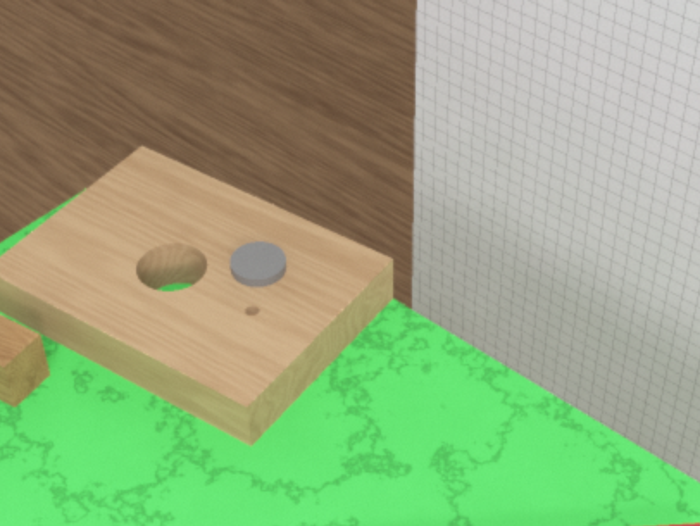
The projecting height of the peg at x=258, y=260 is 0.7 cm.
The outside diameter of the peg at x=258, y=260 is 3.7 cm.
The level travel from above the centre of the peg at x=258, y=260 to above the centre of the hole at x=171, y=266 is 5.7 cm.
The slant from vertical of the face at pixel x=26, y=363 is 0 degrees.
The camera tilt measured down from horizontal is 43 degrees.
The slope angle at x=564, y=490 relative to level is 0 degrees.
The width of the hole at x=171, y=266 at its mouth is 4.6 cm.
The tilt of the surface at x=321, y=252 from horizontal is 0 degrees.
